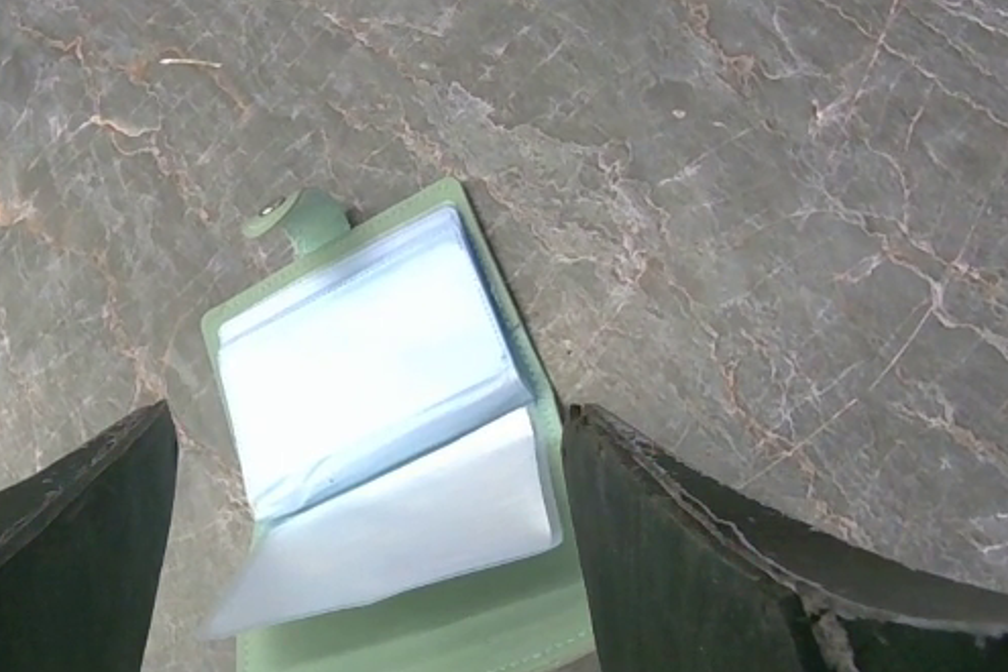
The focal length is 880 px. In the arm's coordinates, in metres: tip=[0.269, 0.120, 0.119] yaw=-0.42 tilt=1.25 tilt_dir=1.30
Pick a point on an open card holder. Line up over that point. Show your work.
Open card holder: pixel (394, 504)
Spot straight below the gripper: (510, 488)
Gap right in the picture ≈ -0.037 m
Gap up in the picture ≈ 0.000 m
Picture right, in the arm's axes = (cos(yaw), sin(yaw)) = (cos(-0.42), sin(-0.42)) = (0.913, -0.408)
Picture up, in the arm's axes = (-sin(yaw), cos(yaw)) = (0.408, 0.913)
Move = gap right · picture right + gap up · picture up = -0.037 · (0.913, -0.408) + 0.000 · (0.408, 0.913) = (-0.034, 0.015) m
Target = tip + move = (0.269, 0.120) + (-0.034, 0.015) = (0.235, 0.135) m
Length of the move = √((-0.034)² + 0.015²) = 0.037 m
Lined up before the move (within 0.02 m)? 0.037 ≥ 0.02, so no
